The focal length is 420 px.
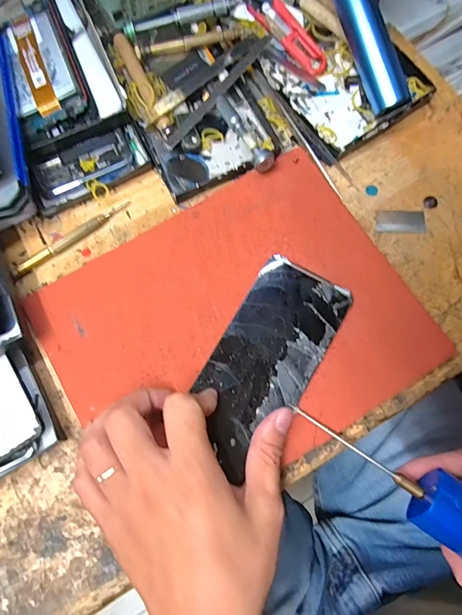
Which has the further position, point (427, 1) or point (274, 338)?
point (427, 1)

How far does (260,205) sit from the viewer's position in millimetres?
331

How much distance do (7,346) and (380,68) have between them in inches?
13.73

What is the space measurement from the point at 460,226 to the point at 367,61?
15.0 centimetres

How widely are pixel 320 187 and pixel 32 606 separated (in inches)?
14.06

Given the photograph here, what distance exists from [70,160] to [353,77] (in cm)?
24.9

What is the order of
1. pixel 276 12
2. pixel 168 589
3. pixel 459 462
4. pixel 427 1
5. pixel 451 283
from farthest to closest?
1. pixel 427 1
2. pixel 276 12
3. pixel 451 283
4. pixel 459 462
5. pixel 168 589

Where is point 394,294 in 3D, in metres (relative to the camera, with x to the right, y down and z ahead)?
(0.121, -0.010, 0.309)

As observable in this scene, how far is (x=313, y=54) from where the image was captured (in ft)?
1.172

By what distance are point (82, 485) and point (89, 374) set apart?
0.078 metres

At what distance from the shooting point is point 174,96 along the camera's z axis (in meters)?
0.338

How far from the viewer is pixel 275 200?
1.087 ft

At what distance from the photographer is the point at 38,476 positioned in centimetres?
29.0

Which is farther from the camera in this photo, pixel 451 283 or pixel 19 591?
pixel 451 283

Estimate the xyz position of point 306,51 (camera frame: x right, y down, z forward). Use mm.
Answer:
(65, -220, 358)

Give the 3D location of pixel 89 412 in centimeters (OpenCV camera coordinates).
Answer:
(-10.1, 7.5, 29.6)

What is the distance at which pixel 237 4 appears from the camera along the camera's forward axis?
35.9 centimetres

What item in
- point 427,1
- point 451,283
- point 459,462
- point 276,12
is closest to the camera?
point 459,462

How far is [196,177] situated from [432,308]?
20.9 centimetres

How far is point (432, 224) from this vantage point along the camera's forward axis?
329mm

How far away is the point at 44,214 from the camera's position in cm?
33.6

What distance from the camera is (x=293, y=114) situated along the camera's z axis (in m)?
0.342

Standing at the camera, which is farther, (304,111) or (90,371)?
(304,111)
